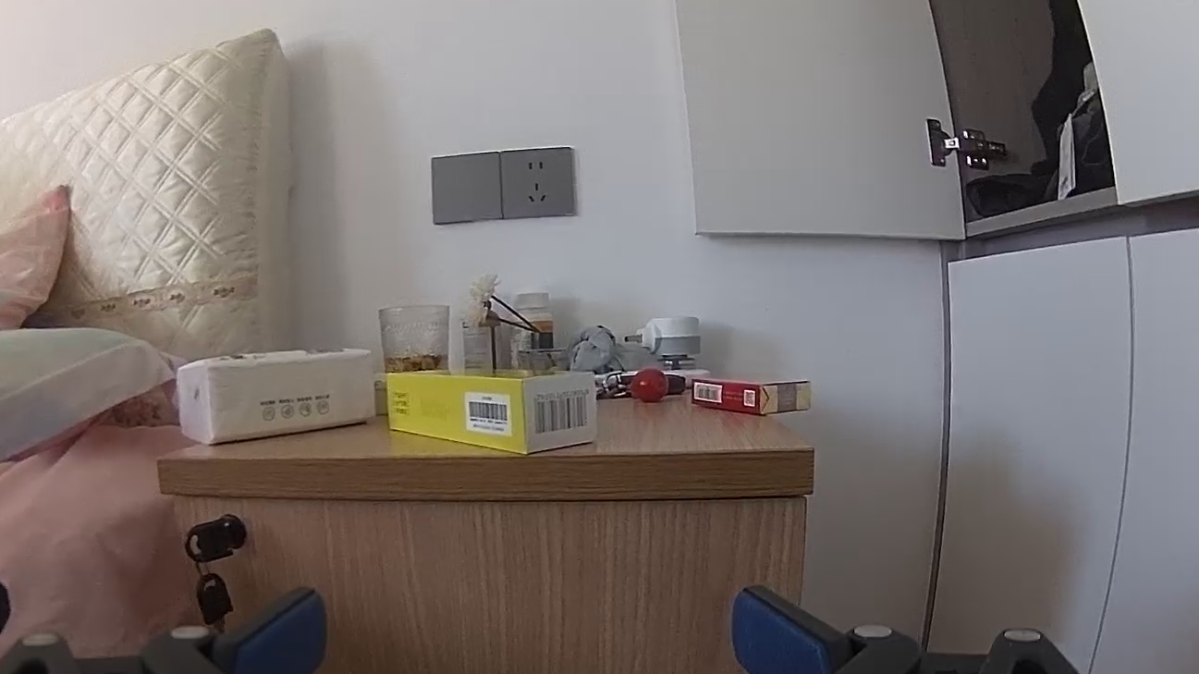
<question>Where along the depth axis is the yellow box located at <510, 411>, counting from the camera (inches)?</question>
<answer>14.3 inches</answer>
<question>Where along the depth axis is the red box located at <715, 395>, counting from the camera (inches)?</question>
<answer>20.0 inches</answer>
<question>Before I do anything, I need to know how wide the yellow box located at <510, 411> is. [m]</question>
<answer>0.040 meters</answer>
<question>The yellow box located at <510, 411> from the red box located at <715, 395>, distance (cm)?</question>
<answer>20.9 centimeters</answer>
